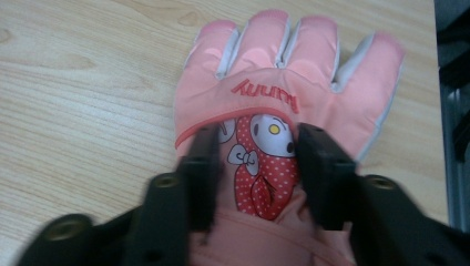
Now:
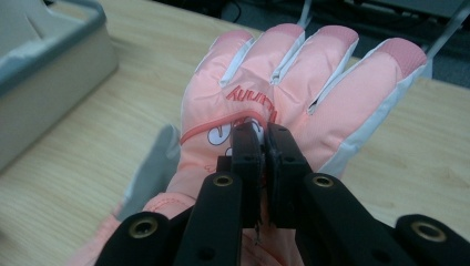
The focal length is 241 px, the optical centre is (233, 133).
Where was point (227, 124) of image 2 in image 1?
moved
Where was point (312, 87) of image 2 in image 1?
moved
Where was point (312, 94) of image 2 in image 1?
moved
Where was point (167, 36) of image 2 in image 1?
out of view
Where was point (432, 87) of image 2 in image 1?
out of view
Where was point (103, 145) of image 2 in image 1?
out of view
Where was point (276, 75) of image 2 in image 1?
moved
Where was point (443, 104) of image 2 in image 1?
out of view
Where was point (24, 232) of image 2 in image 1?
out of view
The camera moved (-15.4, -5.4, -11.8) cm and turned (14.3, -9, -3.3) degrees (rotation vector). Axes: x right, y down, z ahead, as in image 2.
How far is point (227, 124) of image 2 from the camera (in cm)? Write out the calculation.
Same point in image 1: it moved, so can't triangulate
Depth by eye ≈ 11.9 cm
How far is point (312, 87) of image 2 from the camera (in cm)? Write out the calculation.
Same point in image 1: it moved, so can't triangulate
Depth by eye ≈ 12.8 cm
